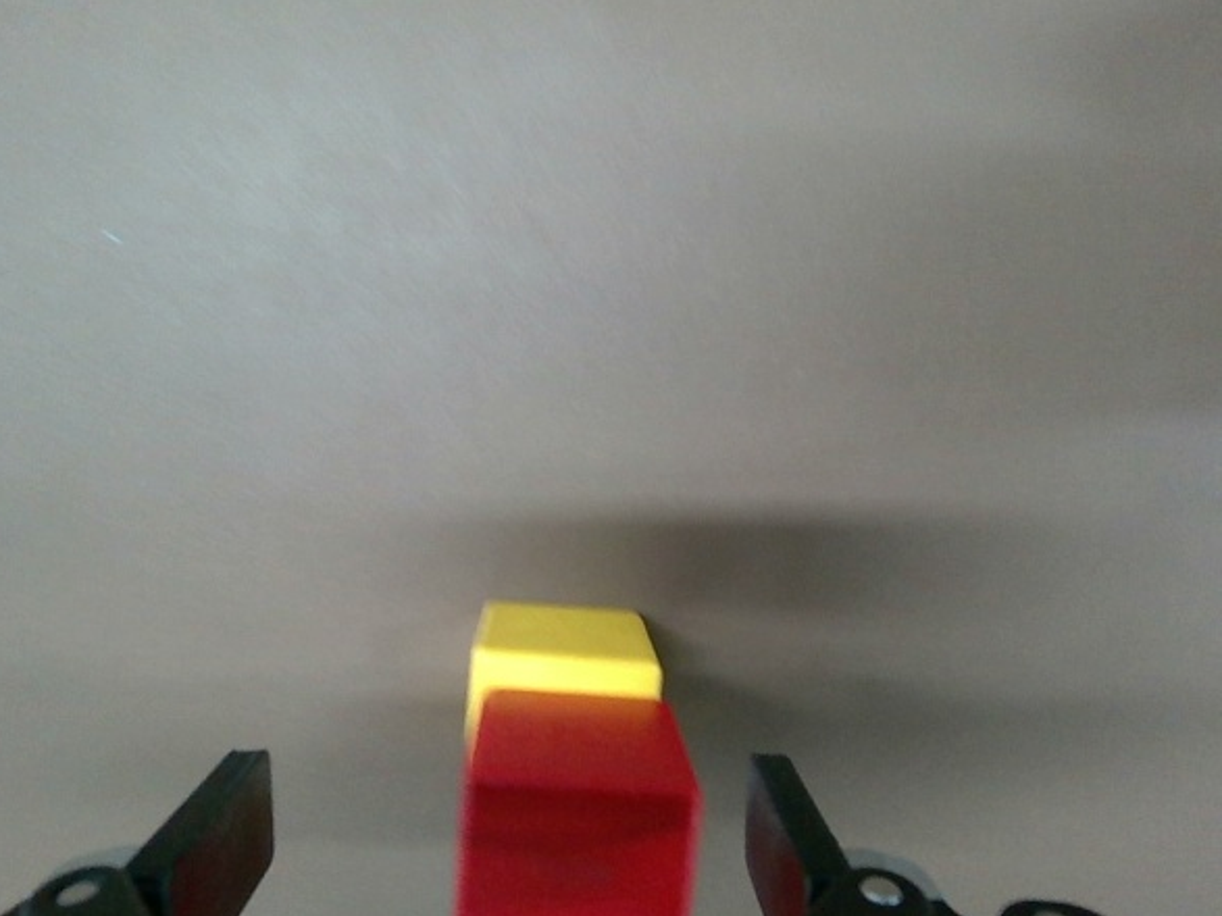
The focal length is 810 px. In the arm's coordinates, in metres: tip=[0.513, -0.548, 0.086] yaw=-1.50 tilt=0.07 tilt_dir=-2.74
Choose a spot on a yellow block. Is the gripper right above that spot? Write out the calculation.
Yellow block: at (529, 646)
Spot straight below the gripper: (513, 744)
Gap right in the image ~ 0.003 m
Gap up in the image ~ 0.007 m
Image right, in the arm's axes = (cos(yaw), sin(yaw)) = (cos(-1.50), sin(-1.50)) = (0.071, -0.997)
Image up, in the arm's axes = (-sin(yaw), cos(yaw)) = (0.997, 0.071)
Move = gap right * image right + gap up * image up = 0.003 * (0.071, -0.997) + 0.007 * (0.997, 0.071) = (0.007, -0.002) m
Target = tip + move = (0.513, -0.548) + (0.007, -0.002) = (0.520, -0.550) m
Distance to move = sqrt(0.007**2 + (-0.002)**2) = 0.007 m
Lined up (within 0.02 m)? 0.007 < 0.02, so yes
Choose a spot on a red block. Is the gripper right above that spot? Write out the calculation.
Red block: at (581, 796)
Spot straight below the gripper: (513, 744)
Gap right in the image ~ 0.015 m
Gap up in the image ~ -0.007 m
Image right, in the arm's axes = (cos(yaw), sin(yaw)) = (cos(-1.50), sin(-1.50)) = (0.071, -0.997)
Image up, in the arm's axes = (-sin(yaw), cos(yaw)) = (0.997, 0.071)
Move = gap right * image right + gap up * image up = 0.015 * (0.071, -0.997) + (-0.007) * (0.997, 0.071) = (-0.006, -0.015) m
Target = tip + move = (0.513, -0.548) + (-0.006, -0.015) = (0.507, -0.563) m
Distance to move = sqrt((-0.006)**2 + (-0.015)**2) = 0.016 m
Lined up (within 0.02 m)? 0.016 < 0.02, so yes
